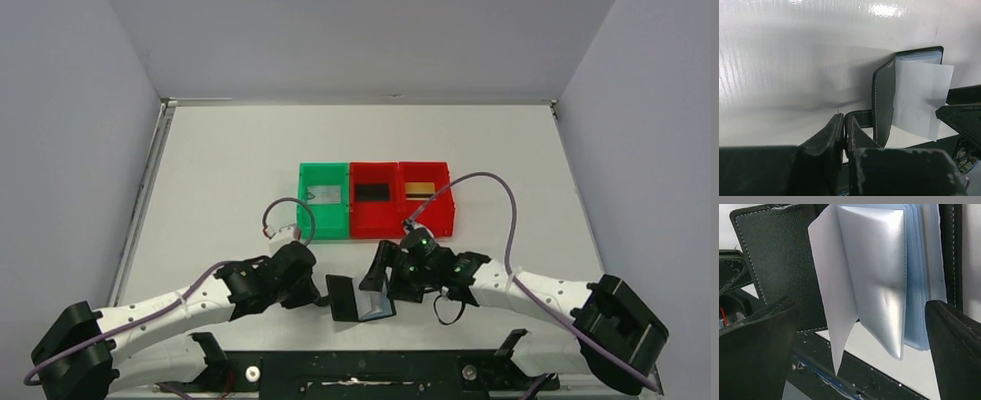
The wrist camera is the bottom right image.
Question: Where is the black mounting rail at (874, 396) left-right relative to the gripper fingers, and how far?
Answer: 0.6 centimeters to the right

